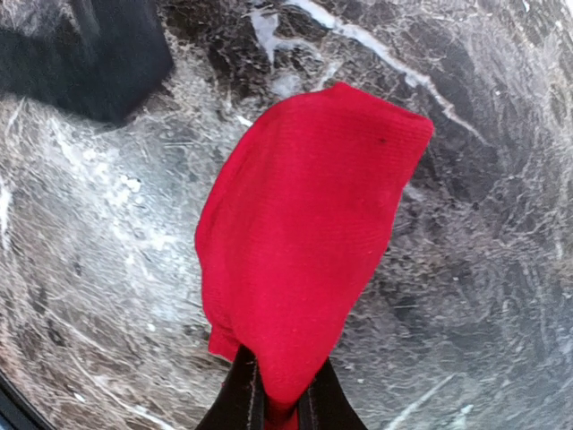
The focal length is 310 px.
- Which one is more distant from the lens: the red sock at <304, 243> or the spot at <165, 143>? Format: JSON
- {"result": "spot at <165, 143>"}
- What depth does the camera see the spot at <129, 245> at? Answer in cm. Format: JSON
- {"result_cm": 9.5}
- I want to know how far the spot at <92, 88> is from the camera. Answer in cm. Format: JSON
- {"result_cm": 8.8}
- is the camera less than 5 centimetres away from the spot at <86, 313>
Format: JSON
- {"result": false}
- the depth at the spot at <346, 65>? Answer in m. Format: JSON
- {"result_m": 0.089}
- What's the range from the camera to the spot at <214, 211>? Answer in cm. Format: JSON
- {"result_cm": 9.1}
